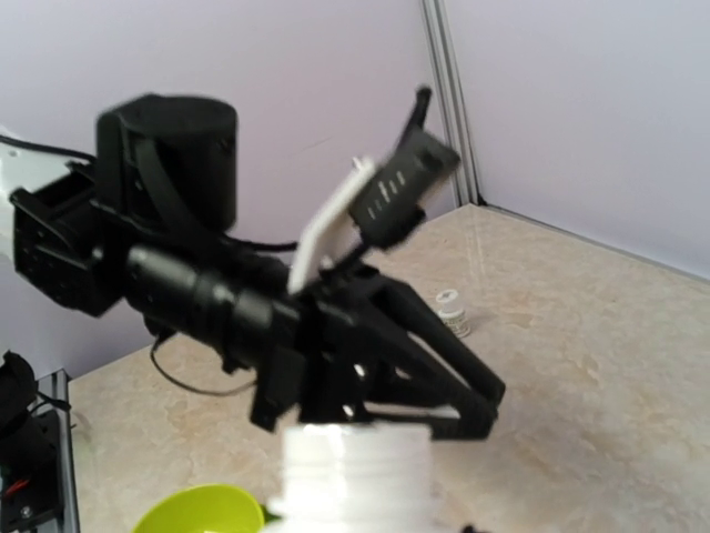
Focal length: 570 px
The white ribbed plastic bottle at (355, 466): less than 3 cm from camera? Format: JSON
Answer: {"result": false}
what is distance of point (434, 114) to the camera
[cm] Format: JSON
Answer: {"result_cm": 95}
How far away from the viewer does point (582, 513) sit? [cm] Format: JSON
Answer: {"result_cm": 38}
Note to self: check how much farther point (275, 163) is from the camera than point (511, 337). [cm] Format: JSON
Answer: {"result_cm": 24}
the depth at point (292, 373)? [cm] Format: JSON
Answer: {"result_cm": 24}
